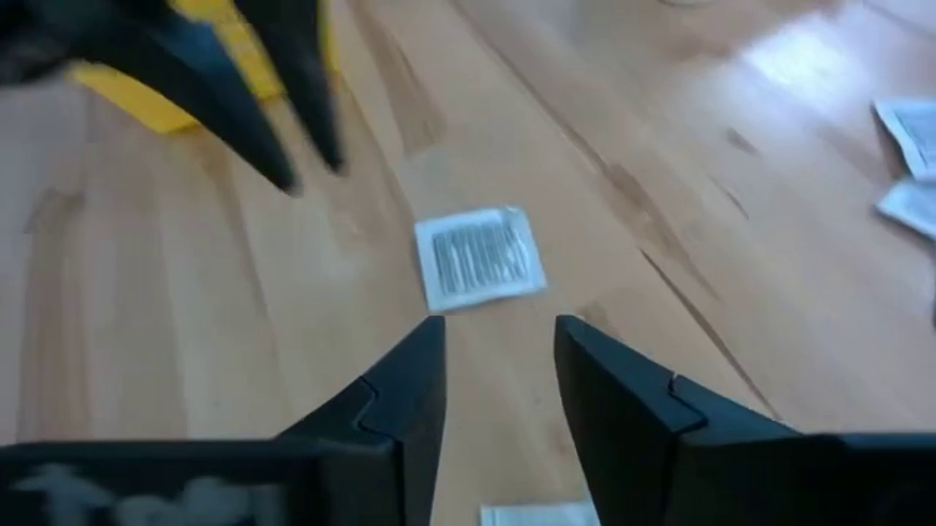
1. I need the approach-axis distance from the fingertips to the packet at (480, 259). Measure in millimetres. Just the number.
123
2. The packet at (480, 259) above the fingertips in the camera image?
yes
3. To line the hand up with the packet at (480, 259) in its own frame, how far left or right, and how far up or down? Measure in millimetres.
left by 4 / down by 25
